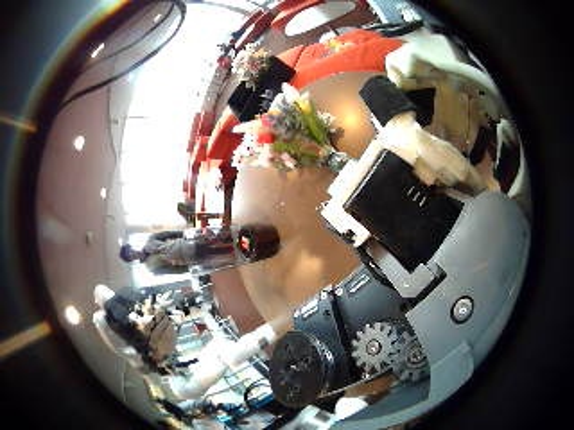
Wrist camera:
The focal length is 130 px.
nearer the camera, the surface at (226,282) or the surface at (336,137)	surface at (336,137)
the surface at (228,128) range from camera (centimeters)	116.8
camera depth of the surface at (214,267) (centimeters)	28.1
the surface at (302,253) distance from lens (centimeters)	35.0
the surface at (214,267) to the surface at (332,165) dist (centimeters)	34.1
